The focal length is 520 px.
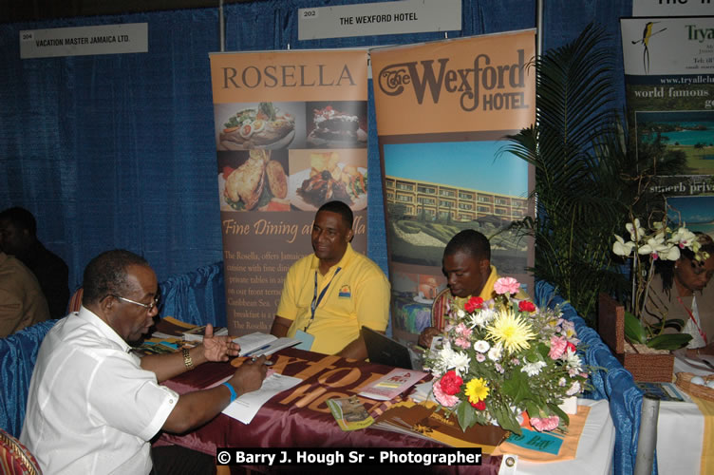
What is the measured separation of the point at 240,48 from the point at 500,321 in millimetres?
4629

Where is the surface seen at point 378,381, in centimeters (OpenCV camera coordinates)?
(9, 61, 221)

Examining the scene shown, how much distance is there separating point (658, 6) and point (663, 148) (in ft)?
3.93

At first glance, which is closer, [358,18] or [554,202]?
[554,202]

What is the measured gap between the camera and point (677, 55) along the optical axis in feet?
14.0

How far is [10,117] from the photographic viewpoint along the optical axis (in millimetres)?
6113

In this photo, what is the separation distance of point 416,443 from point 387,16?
13.0ft

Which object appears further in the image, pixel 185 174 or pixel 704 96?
pixel 185 174

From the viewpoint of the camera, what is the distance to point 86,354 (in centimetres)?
169

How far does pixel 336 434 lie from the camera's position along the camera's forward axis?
1.86 metres

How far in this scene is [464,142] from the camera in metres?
3.81

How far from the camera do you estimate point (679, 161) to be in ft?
12.1

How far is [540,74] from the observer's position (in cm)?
372

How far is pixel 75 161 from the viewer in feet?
19.5

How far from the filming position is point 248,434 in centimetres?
203

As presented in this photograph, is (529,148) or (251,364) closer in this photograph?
(251,364)

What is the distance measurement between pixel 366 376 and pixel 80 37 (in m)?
5.37

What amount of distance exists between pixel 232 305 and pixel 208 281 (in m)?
0.43

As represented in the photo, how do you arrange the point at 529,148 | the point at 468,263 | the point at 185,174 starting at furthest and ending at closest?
the point at 185,174
the point at 529,148
the point at 468,263

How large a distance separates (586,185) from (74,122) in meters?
5.46

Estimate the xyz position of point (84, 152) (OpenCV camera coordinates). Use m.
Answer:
(-3.13, -0.98, 5.93)

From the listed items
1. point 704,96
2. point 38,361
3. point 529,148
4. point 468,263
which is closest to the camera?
point 38,361

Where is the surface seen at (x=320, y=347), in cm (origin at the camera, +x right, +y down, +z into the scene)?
(-24, 71, 334)
